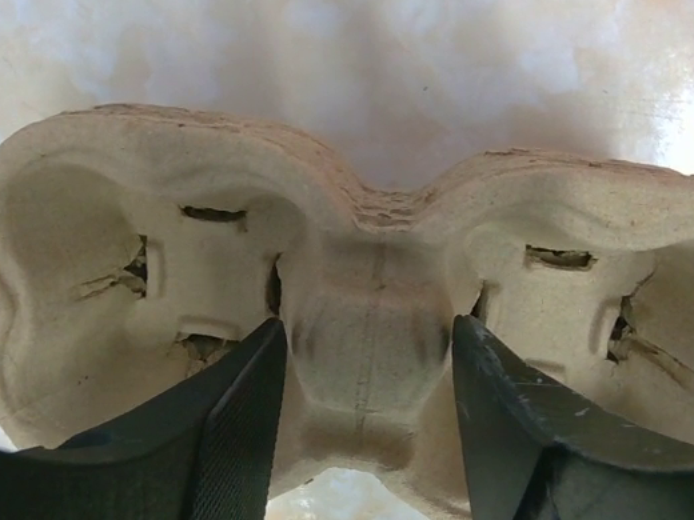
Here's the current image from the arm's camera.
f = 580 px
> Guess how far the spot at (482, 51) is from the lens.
19.2 centimetres.
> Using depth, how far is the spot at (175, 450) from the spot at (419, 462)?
10.2 centimetres.
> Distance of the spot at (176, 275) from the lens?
19.0 centimetres.
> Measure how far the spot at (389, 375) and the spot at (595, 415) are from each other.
6.8 centimetres.
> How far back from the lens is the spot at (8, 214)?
14.7 centimetres.
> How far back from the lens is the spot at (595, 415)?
8.4 centimetres.
